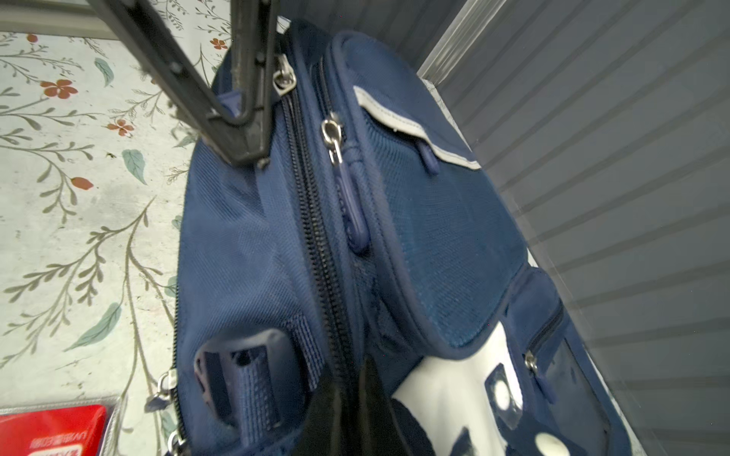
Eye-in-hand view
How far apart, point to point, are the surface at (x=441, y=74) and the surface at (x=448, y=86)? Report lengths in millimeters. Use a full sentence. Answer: The 3D distance between the surface at (x=441, y=74) and the surface at (x=448, y=86) comes to 33 mm.
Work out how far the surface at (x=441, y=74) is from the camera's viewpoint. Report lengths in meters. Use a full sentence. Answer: Along the camera's viewing axis, the surface at (x=441, y=74) is 0.636 m out.
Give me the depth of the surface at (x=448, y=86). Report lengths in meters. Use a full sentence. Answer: Measured from the camera, the surface at (x=448, y=86) is 0.631 m away.
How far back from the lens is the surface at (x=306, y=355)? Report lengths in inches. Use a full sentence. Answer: Looking through the camera, the surface at (x=306, y=355) is about 3.5 in away.
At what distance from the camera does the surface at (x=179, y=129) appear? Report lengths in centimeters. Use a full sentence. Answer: Measured from the camera, the surface at (x=179, y=129) is 22.4 cm away.
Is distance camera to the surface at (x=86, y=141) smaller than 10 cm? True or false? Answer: False
